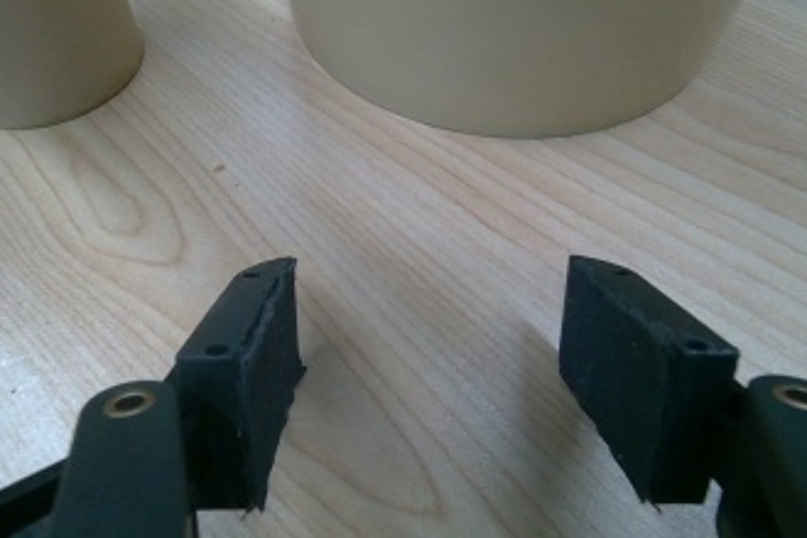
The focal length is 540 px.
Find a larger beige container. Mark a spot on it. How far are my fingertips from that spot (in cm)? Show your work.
Where the fingertips would meet: pixel (428, 288), depth ≈ 11.2 cm
Larger beige container: pixel (516, 50), depth ≈ 11.8 cm
Forward = object depth - fingertip depth = 11.8 - 11.2 = 0.6 cm
Right of the fingertips ≈ 2.0 cm
Down from the fingertips ≈ -5.2 cm
Total distance = sqrt(forward^2 + right^2 + down^2) = sqrt(0.6^2 + 2.0^2 + (-5.2)^2) = 5.6 cm
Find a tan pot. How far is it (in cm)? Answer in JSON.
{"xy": [13, 30], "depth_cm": 11.9}
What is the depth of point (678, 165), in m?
0.135
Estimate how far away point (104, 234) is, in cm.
12.4
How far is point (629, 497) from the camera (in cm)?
9.5
